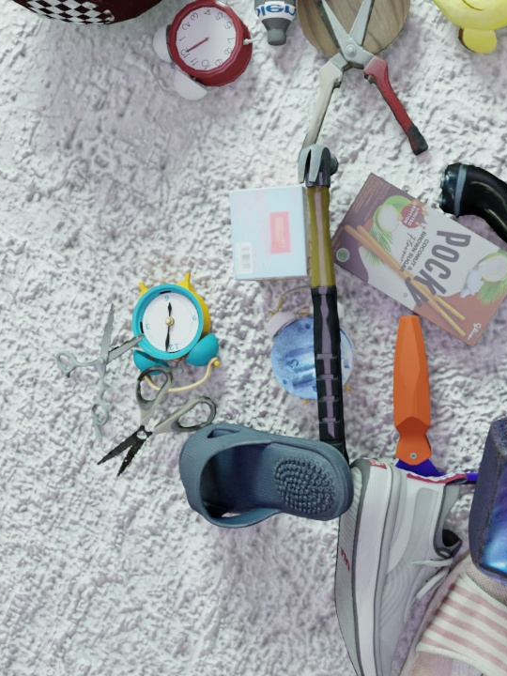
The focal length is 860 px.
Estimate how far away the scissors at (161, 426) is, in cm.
96.6
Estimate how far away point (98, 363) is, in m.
0.970
